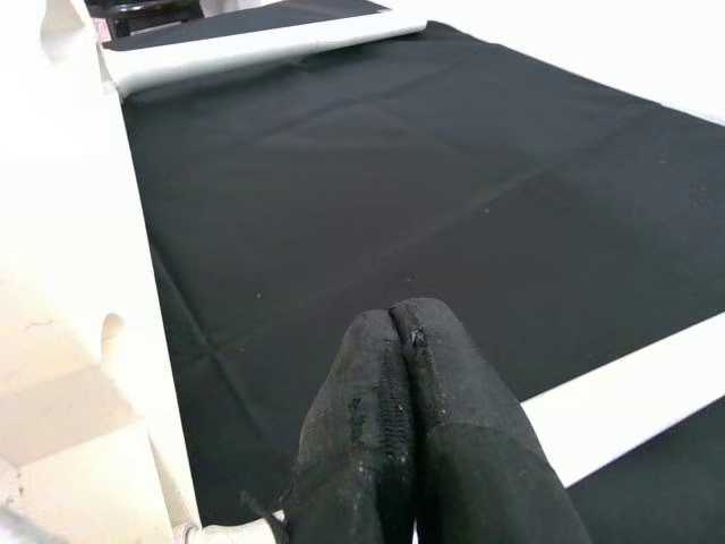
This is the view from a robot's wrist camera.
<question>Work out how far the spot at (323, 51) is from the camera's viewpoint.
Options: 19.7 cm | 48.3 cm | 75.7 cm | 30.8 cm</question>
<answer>75.7 cm</answer>
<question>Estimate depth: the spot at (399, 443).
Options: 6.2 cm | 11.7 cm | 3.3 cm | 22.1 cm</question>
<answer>6.2 cm</answer>
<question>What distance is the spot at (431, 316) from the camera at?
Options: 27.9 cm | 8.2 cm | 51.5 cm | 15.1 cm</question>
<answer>8.2 cm</answer>
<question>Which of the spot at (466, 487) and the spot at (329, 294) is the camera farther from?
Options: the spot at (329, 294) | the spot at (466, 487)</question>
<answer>the spot at (329, 294)</answer>
